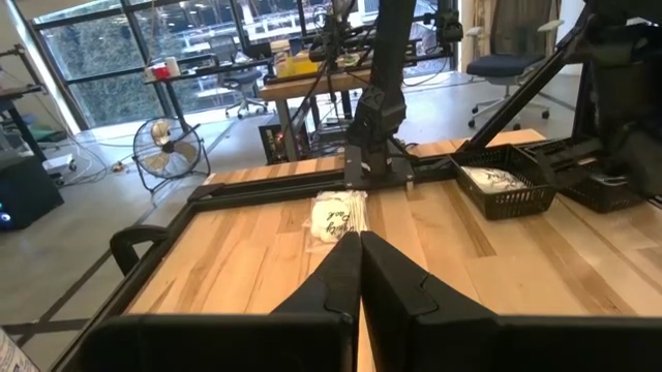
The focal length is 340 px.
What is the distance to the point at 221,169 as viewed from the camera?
298.6cm

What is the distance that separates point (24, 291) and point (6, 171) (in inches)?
54.24

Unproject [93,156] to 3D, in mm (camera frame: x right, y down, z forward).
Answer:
(-2883, -393, 3986)

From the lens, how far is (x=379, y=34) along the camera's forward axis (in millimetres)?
485

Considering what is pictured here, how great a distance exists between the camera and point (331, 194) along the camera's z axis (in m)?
0.585

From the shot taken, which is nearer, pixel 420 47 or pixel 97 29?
pixel 420 47

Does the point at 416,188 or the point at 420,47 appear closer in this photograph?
the point at 416,188

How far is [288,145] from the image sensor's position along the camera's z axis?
1915mm

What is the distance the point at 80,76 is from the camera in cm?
432.0

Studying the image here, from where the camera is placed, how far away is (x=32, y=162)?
2.938 meters

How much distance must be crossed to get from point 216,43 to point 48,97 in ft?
7.563

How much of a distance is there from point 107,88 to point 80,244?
2.897m

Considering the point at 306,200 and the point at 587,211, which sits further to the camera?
the point at 306,200

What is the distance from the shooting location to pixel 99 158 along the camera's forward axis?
3875mm

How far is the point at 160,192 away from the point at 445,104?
3.009 m

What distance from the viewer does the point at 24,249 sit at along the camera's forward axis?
2.460 meters

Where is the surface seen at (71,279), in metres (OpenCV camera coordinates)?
(-1.581, 0.547, 2.001)
